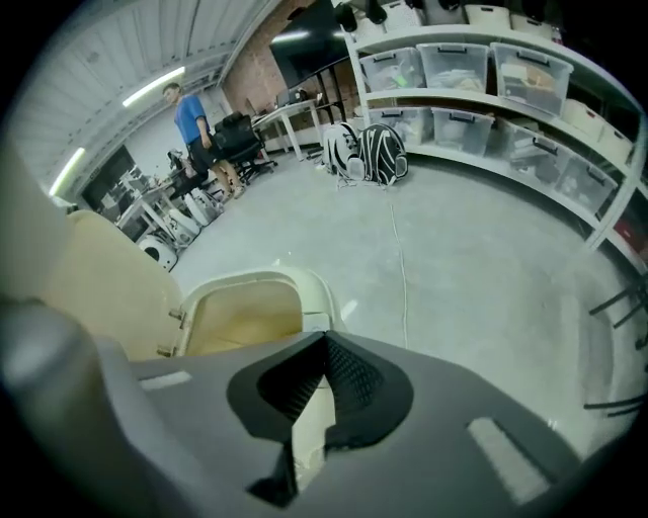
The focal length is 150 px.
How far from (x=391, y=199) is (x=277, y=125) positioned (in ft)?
9.855

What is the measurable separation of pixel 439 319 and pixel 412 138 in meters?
1.223

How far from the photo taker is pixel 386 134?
0.722m

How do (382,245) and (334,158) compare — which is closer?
(382,245)

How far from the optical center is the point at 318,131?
1.918m

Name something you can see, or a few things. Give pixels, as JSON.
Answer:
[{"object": "open bin", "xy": [305, 288]}, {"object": "raised lid", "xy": [92, 284]}]

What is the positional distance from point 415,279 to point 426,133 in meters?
1.208

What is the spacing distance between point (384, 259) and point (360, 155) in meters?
0.808

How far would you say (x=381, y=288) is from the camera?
0.546 m

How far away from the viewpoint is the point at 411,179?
36.82 inches

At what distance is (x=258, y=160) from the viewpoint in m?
2.744

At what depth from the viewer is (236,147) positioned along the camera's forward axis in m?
1.864

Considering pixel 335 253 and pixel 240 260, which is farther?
pixel 240 260

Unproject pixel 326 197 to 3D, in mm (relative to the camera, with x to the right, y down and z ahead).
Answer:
(8, -424, 1069)

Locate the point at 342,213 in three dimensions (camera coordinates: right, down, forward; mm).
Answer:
(103, -252, 891)

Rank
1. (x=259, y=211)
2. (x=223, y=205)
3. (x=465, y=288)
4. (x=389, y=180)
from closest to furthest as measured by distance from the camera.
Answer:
(x=465, y=288) → (x=389, y=180) → (x=259, y=211) → (x=223, y=205)

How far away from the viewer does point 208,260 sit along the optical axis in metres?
1.050

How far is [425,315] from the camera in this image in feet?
1.434
